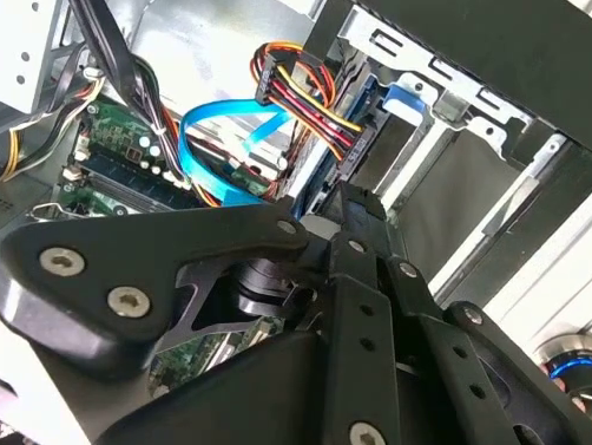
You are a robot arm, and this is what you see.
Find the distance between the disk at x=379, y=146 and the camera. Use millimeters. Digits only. 205
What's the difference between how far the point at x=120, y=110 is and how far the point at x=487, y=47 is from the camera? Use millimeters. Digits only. 193
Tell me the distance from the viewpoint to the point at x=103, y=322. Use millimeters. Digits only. 67
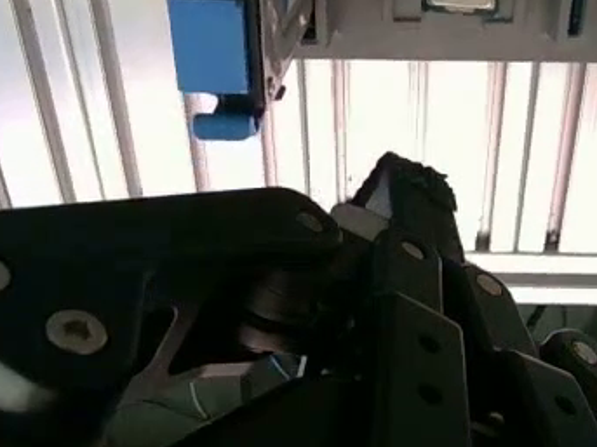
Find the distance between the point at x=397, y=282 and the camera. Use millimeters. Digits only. 108
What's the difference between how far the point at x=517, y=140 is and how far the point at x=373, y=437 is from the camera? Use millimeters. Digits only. 290
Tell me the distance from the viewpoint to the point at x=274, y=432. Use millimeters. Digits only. 77
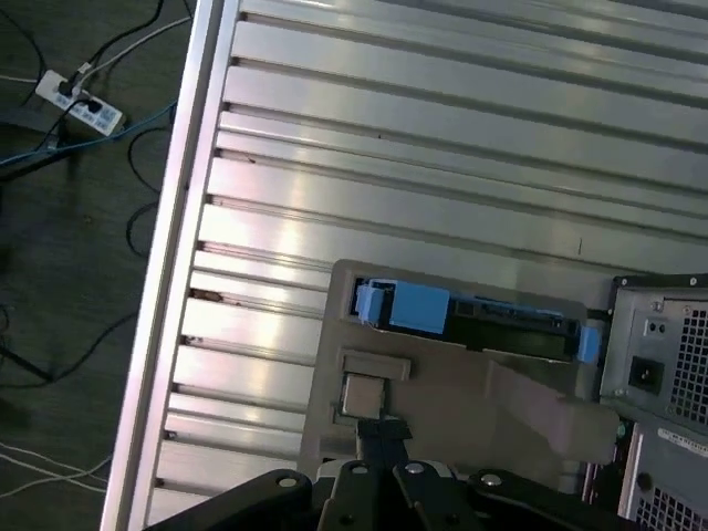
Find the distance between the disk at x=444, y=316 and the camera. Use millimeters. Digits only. 210
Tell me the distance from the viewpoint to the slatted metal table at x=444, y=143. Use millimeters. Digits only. 379
